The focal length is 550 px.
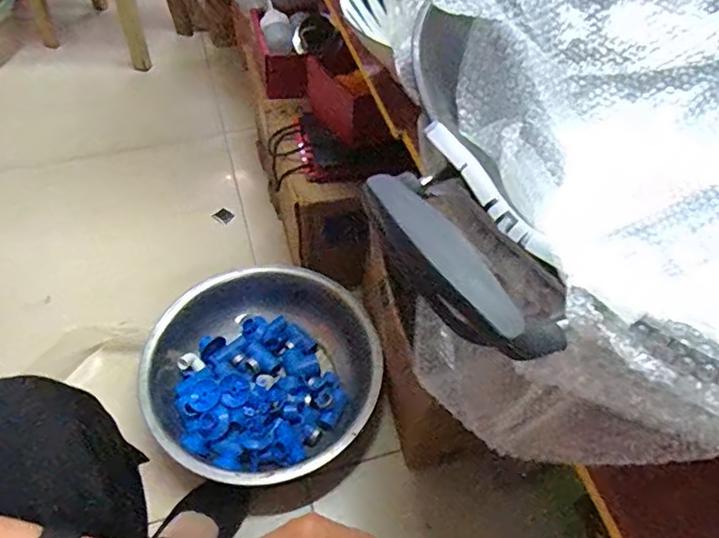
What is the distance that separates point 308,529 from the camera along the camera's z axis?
376 mm

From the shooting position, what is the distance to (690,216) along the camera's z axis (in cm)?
42.4

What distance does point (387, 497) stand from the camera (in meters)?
0.81

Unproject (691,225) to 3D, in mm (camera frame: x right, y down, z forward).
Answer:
(254, -34, 424)

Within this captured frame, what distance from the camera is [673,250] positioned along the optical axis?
0.42 meters

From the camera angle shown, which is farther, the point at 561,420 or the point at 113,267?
the point at 113,267

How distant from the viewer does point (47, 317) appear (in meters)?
1.06

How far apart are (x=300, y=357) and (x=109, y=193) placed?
745 mm

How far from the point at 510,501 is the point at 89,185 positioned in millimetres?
1165

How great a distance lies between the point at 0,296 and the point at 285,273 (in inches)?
23.76

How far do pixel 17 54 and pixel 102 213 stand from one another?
535 mm

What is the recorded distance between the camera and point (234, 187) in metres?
1.35

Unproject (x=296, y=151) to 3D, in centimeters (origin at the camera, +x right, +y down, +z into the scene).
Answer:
(-10.2, -18.8, 88.9)

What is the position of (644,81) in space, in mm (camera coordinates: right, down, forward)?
(229, -150, 444)

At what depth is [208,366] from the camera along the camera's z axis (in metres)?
0.88

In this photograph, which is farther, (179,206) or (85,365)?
(179,206)

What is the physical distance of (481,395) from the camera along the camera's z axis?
327 mm

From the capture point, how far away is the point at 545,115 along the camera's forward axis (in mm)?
386

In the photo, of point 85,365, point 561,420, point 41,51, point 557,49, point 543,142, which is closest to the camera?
point 561,420

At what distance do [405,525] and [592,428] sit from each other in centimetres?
58.7

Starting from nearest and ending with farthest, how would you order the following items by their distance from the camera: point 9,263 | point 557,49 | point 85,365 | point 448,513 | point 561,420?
point 561,420, point 557,49, point 448,513, point 85,365, point 9,263

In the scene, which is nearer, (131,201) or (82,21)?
(131,201)

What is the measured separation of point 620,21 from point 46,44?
1570 millimetres
